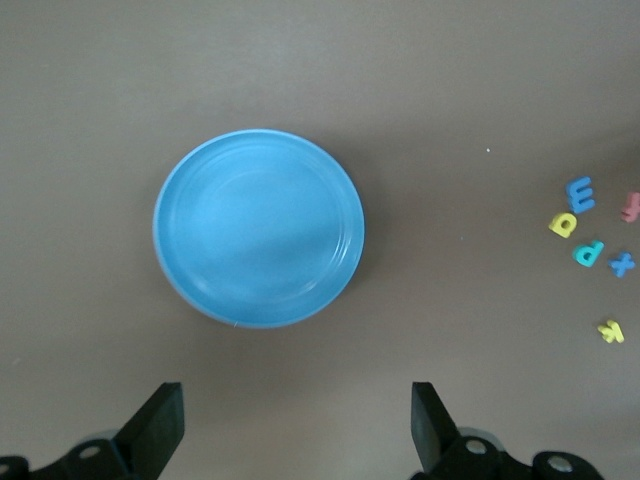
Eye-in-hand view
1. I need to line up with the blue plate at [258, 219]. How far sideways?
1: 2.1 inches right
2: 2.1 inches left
2
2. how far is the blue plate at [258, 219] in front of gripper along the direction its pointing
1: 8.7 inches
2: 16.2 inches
1
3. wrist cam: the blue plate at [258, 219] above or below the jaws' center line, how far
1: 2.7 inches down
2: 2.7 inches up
2
